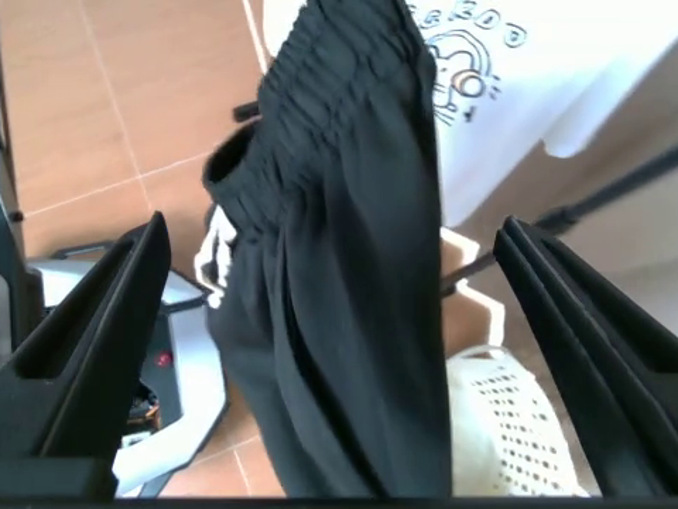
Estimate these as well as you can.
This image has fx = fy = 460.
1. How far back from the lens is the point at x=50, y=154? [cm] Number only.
121
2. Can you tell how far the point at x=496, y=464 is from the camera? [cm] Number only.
93
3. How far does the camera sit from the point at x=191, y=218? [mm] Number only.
1256
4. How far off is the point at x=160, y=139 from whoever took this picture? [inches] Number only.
51
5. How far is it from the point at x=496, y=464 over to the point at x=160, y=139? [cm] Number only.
118
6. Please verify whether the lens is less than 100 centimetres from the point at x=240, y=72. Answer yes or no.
no
